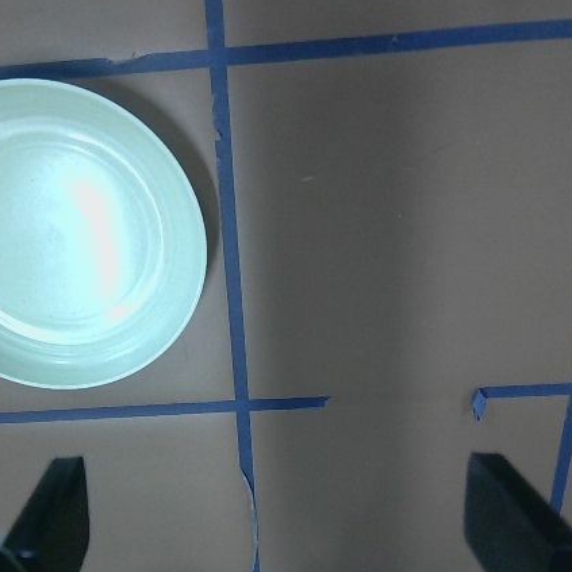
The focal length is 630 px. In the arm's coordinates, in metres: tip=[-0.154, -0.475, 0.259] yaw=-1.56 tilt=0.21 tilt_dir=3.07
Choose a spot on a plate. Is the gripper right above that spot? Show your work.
Plate: pixel (43, 223)
Going straight down, the gripper lands at: (262, 211)
Gap right in the image ≈ -0.137 m
Gap up in the image ≈ -0.005 m
Image right, in the arm's axes = (cos(yaw), sin(yaw)) = (cos(-1.56), sin(-1.56)) = (0.011, -1.000)
Image up, in the arm's axes = (-sin(yaw), cos(yaw)) = (1.000, 0.011)
Move = gap right · image right + gap up · image up = -0.137 · (0.011, -1.000) + (-0.005) · (1.000, 0.011) = (-0.007, 0.137) m
New position = tip + move = (-0.154, -0.475) + (-0.007, 0.137) = (-0.161, -0.338) m
Distance to move = √((-0.007)² + 0.137²) = 0.137 m
Lined up (within 0.02 m)? 0.137 ≥ 0.02, so no
